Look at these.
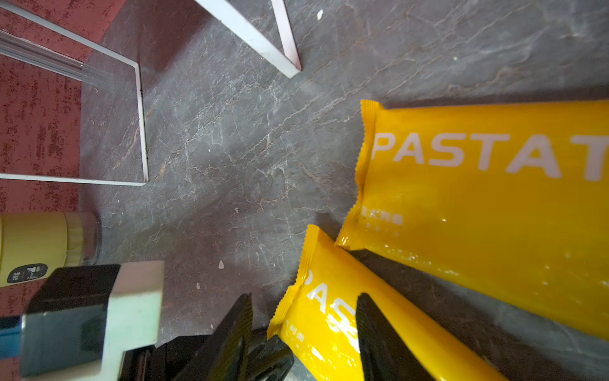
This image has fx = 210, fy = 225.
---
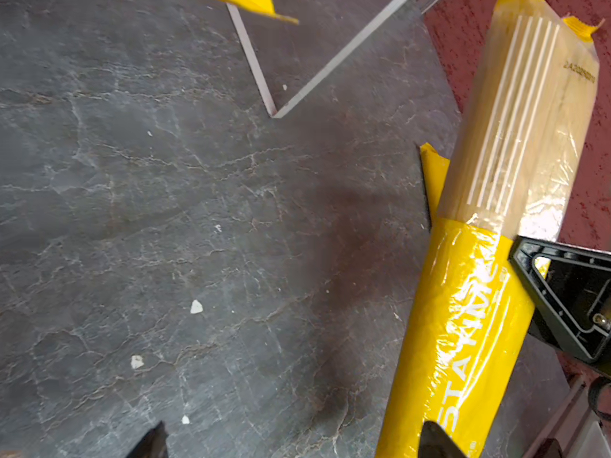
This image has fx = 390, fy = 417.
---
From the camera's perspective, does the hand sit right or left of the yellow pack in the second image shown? left
